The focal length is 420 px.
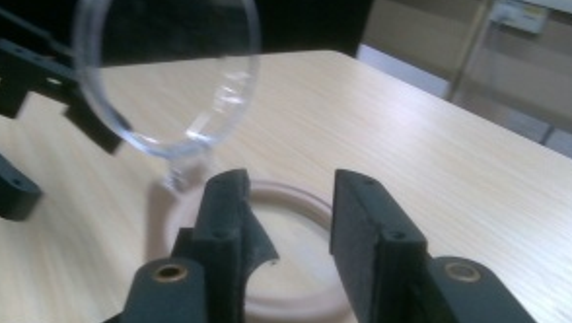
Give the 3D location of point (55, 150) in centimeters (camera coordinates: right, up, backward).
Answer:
(-19.7, 0.9, -34.6)

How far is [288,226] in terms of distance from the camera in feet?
0.602

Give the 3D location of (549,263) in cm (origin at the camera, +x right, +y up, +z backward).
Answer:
(19.7, -7.7, -33.2)

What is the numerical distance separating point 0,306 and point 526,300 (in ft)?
1.065

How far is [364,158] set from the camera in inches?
16.87

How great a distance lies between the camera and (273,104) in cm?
50.2

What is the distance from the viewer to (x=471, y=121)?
558mm

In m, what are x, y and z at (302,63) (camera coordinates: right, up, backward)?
(0.023, 0.148, -0.650)

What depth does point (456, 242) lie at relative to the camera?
1.100ft

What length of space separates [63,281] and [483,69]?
1.582 meters

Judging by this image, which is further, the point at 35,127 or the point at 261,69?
the point at 261,69

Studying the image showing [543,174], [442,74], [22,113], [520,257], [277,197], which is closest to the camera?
[277,197]

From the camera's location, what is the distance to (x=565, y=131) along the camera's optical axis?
54.57 inches

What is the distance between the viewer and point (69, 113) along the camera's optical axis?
25.0 centimetres

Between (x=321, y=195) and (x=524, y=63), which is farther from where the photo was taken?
(x=524, y=63)

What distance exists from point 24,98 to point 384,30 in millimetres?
1741

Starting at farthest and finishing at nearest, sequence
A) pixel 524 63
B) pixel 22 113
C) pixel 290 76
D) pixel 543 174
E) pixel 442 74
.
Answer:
pixel 442 74 > pixel 524 63 > pixel 290 76 > pixel 543 174 > pixel 22 113

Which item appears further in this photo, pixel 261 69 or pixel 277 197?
pixel 261 69

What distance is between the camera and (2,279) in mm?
229

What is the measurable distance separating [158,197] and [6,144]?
9.33 inches

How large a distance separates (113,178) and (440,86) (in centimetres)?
155.4

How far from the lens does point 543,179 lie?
451 millimetres

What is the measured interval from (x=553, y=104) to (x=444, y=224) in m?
1.277
